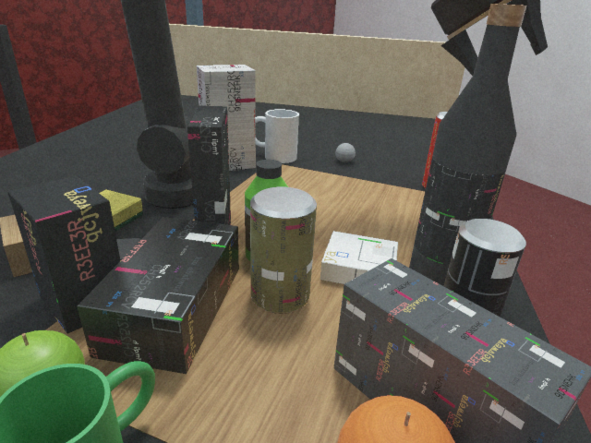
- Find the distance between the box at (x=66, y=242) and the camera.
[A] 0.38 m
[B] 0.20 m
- A
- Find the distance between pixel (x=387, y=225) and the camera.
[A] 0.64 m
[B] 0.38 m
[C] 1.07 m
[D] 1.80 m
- A
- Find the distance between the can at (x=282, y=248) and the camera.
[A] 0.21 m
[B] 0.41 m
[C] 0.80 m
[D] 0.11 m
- B
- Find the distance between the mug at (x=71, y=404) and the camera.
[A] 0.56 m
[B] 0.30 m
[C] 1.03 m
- B
